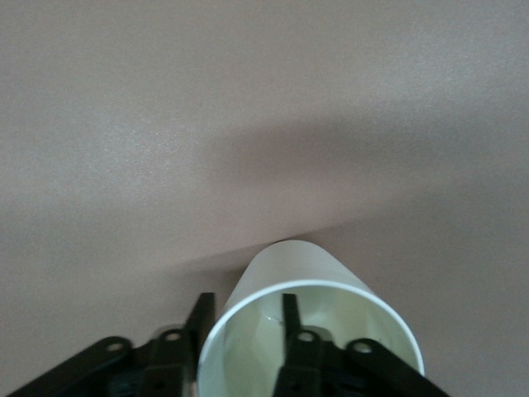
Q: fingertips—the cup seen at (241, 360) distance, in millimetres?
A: 17 millimetres
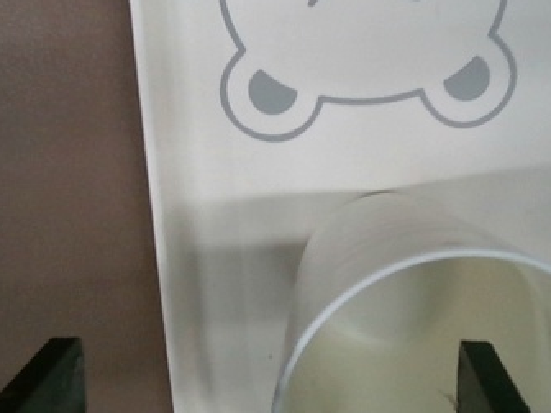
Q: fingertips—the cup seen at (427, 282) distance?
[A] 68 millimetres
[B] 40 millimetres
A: [A] 68 millimetres
